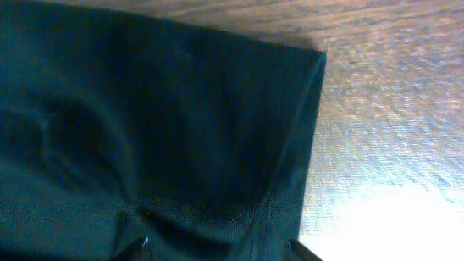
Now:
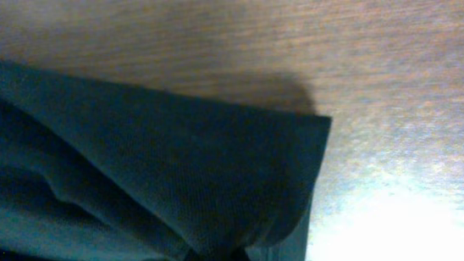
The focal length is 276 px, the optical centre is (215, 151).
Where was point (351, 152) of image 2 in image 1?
[350, 88]
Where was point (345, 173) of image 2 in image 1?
[342, 115]
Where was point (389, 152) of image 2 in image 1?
[395, 87]
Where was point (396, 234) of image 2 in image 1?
[406, 188]
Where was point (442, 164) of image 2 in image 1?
[462, 98]
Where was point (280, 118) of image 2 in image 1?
[264, 50]
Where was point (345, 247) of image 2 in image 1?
[344, 208]
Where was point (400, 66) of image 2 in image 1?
out of view
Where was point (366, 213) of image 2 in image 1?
[368, 164]
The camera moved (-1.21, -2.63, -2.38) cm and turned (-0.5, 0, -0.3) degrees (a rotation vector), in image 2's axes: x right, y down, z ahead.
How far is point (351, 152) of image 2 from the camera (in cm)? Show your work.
Same point in image 1: (350, 88)
Lens distortion: small
With the camera's turn undone = (350, 88) rotated by (0.5, 0, 0.3) degrees = (351, 86)
Disparity in y = 86 - 152 = -66 px
Pixels from centre = 86 - 151 = -65 px
Depth = (focal length · move down - pixels from centre · move ahead) / disparity = (276 · (-2.63) - (-65) · (-2.38)) / (-66) = (-725.88 - 154.7) / (-66) = -880.58 / (-66) = 13.3 cm
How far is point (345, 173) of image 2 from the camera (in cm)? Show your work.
Same point in image 1: (342, 115)
Lens distortion: small
With the camera's turn undone = (342, 115) rotated by (0.5, 0, 0.3) degrees = (342, 113)
Disparity in y = 113 - 173 = -60 px
Pixels from centre = 113 - 151 = -38 px
Depth = (focal length · move down - pixels from centre · move ahead) / disparity = (276 · (-2.63) - (-38) · (-2.38)) / (-60) = (-725.88 - 90.44) / (-60) = -816.32 / (-60) = 13.6 cm
